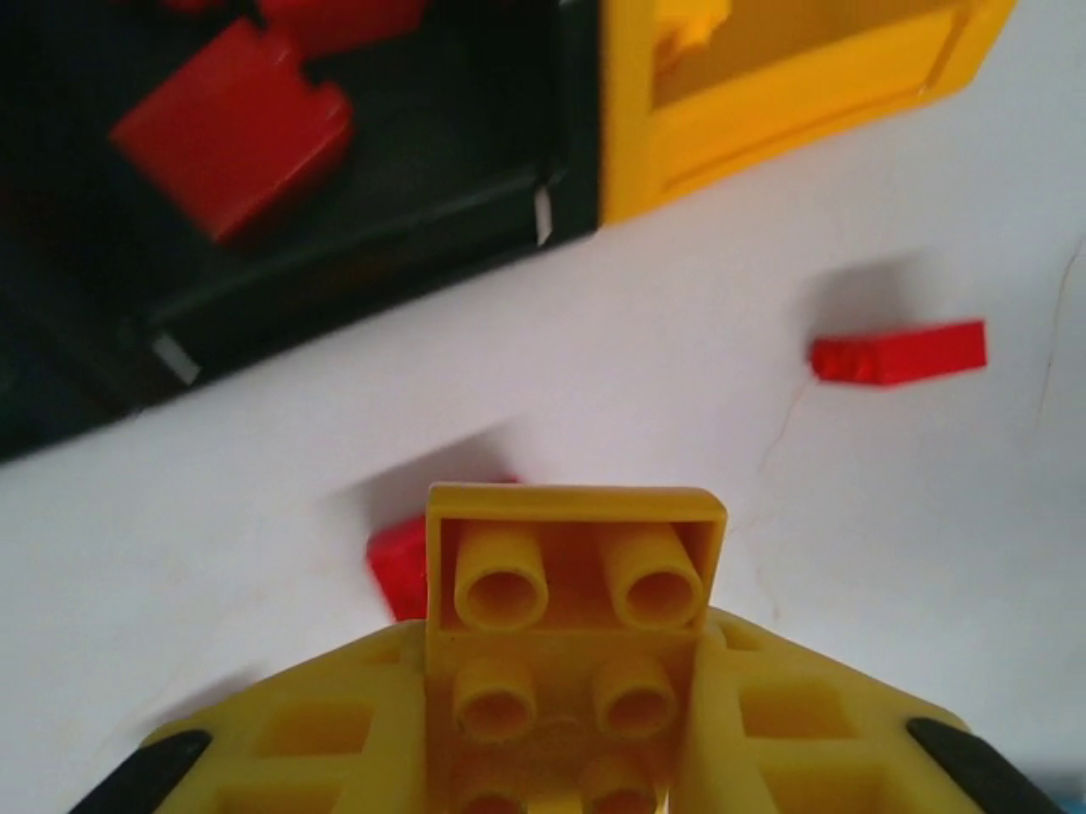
1. Does the red brick at (233,128) sit sideways between the yellow brick at (574,585) and the image's left edge?
Yes
2. If the red brick at (233,128) is ranked as less distant from the camera than the yellow brick at (574,585), is that ranking wrong or correct?
Wrong
3. Is it false or true that the red brick at (233,128) lies on the side of the yellow brick at (574,585) opposite the right?
True
4. If the photo is rotated 90 degrees clockwise, which ends up farther left: the red brick at (233,128) or the yellow brick at (574,585)?
The yellow brick
5. Someone says the red brick at (233,128) is nearer to the camera than the yellow brick at (574,585). Are they right?
No
